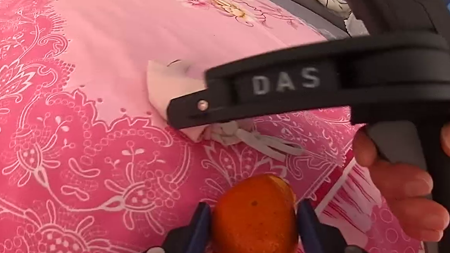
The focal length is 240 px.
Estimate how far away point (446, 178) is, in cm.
8.1
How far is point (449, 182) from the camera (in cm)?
8.1
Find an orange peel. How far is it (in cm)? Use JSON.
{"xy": [255, 236], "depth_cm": 10.2}
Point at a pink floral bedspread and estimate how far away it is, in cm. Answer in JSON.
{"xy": [60, 118], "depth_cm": 11.1}
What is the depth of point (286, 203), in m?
0.117
